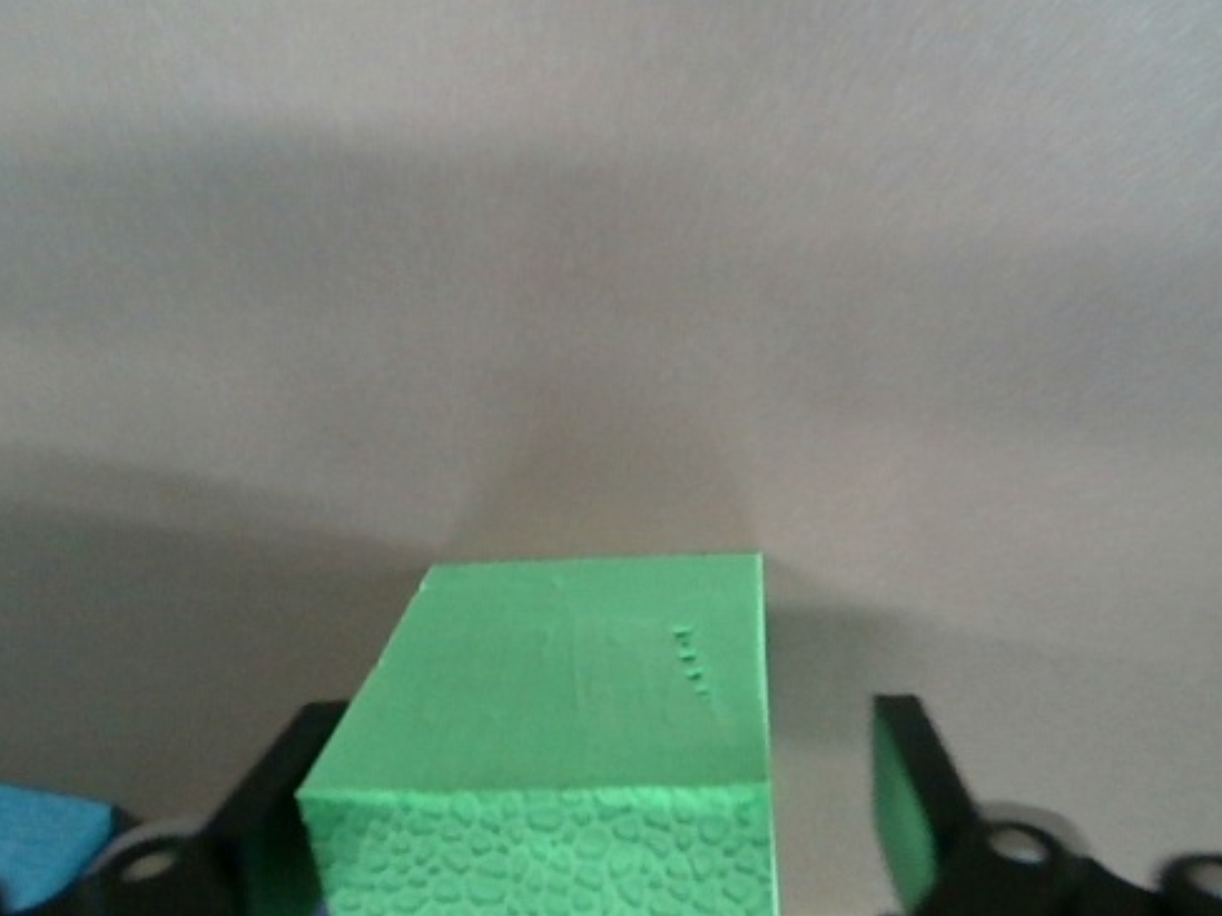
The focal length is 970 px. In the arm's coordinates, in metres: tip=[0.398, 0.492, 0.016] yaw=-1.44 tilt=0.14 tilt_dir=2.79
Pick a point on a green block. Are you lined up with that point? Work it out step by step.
Green block: pixel (545, 766)
Where the gripper would land: (614, 723)
Gap right in the image ≈ -0.004 m
Gap up in the image ≈ 0.017 m (measured parallel to the ground, though from here the point appears below the landing spot)
Image right, in the arm's axes = (cos(yaw), sin(yaw)) = (cos(-1.44), sin(-1.44)) = (0.130, -0.991)
Image up, in the arm's axes = (-sin(yaw), cos(yaw)) = (0.991, 0.130)
Move = gap right * image right + gap up * image up = -0.004 * (0.130, -0.991) + 0.017 * (0.991, 0.130) = (0.016, 0.006) m
Goal = tip + move = (0.398, 0.492) + (0.016, 0.006) = (0.414, 0.498) m
Length of the move = sqrt(0.016^2 + 0.006^2) = 0.017 m
Lined up (within 0.02 m)? 0.017 < 0.02, so yes
